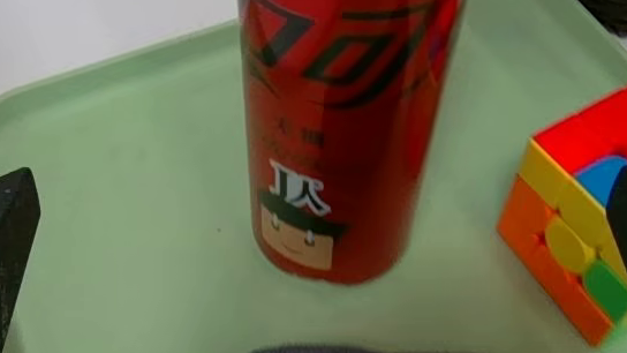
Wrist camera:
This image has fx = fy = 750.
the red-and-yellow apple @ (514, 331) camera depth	not in view
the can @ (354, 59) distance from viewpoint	17.3 centimetres
